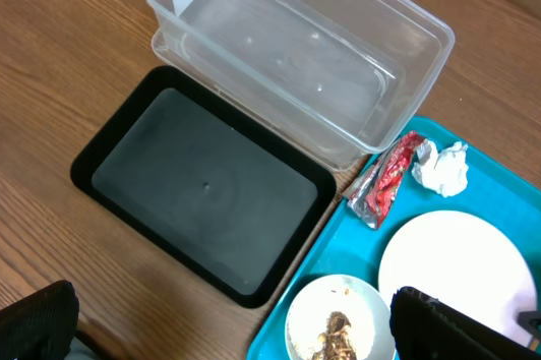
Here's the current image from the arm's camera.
Pushing it away from the image centre, which direction does the red wrapper go: left or right?
A: left
B: right
B: right
Does dragging the plate seen at <451, 257> leftward take it away from the middle of the image?
A: no
B: yes
A: no
